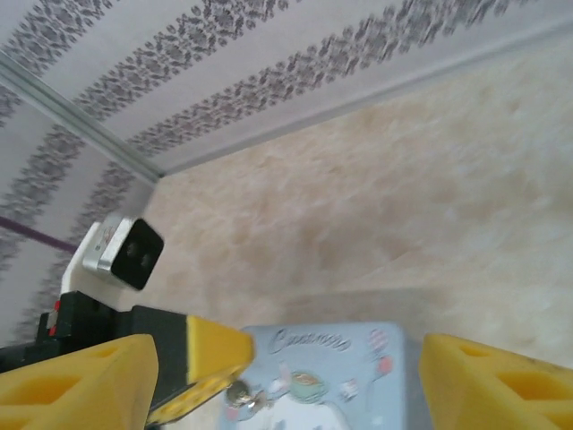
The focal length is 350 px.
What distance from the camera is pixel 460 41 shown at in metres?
0.464

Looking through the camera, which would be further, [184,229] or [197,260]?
[184,229]

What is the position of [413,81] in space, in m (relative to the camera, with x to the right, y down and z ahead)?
(0.184, -0.200, 0.508)

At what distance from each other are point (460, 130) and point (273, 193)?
28.1 centimetres

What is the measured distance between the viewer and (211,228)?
62.2 cm

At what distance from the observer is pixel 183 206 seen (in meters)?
0.724

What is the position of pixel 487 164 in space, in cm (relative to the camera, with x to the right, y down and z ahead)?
(21.6, -5.9, 37.7)

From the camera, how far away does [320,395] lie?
0.277 meters

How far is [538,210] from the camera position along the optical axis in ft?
1.060

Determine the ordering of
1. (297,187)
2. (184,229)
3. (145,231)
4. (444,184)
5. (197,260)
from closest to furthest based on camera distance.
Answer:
(145,231) < (444,184) < (297,187) < (197,260) < (184,229)

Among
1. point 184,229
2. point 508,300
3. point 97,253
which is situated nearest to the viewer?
point 97,253

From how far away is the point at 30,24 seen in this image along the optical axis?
58.9cm

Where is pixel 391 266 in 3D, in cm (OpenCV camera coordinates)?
(11.4, 5.2, 38.2)

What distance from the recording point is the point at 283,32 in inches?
20.13

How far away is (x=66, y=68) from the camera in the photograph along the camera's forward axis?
661mm

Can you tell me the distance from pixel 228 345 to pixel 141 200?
0.764m

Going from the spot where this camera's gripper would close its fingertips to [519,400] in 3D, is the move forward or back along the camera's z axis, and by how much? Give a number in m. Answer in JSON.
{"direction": "back", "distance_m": 0.033}

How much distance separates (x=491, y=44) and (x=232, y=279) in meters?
0.474

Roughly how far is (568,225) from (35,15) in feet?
2.578

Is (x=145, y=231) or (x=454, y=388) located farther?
(x=145, y=231)

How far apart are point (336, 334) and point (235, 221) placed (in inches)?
13.09

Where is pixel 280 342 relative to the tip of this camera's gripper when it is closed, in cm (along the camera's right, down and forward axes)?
(-0.6, 7.9, 23.0)

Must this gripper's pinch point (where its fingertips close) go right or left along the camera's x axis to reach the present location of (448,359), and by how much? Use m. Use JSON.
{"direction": "right", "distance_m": 0.036}

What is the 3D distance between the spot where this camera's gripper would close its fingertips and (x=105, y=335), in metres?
0.137

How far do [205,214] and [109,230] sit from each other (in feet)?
1.425

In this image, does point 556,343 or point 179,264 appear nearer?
point 556,343

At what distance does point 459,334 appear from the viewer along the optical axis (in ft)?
1.018
